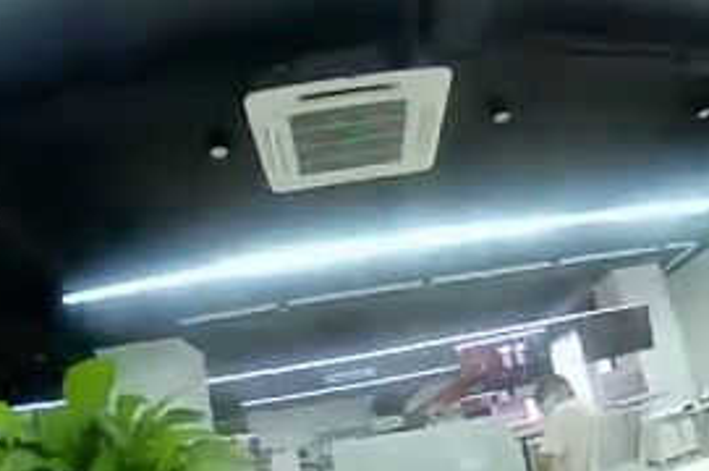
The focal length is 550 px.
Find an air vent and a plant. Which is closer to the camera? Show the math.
Air vent: pixel (364, 126), depth ≈ 259.4 cm
Plant: pixel (103, 467), depth ≈ 41.1 cm
Depths: 41.1 < 259.4
Closer to the camera: plant
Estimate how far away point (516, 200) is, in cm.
412.8
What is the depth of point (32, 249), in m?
2.863
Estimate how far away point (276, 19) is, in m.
2.025
